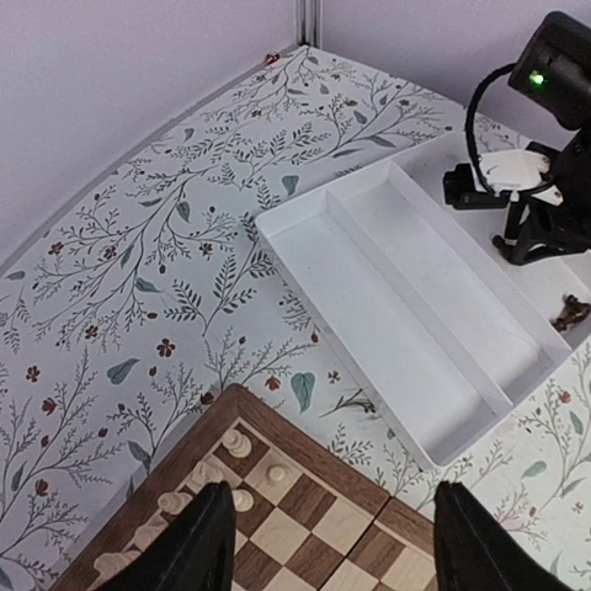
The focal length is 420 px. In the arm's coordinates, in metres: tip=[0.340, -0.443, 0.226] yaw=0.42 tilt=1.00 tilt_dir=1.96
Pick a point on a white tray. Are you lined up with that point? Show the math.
White tray: at (436, 329)
Going straight down, the gripper lands at: (321, 515)
Error right in the picture ≈ 0.093 m
Error up in the picture ≈ 0.146 m
Picture right, in the arm's axes = (cos(yaw), sin(yaw)) = (cos(0.42), sin(0.42)) = (0.913, 0.408)
Picture up, in the arm's axes = (-sin(yaw), cos(yaw)) = (-0.408, 0.913)
Move = error right × picture right + error up × picture up = 0.093 × (0.913, 0.408) + 0.146 × (-0.408, 0.913) = (0.025, 0.171) m
Target = tip + move = (0.340, -0.443) + (0.025, 0.171) = (0.365, -0.272) m
Length of the move = √(0.025² + 0.171²) = 0.173 m
Lined up (within 0.02 m)? 0.173 ≥ 0.02, so no
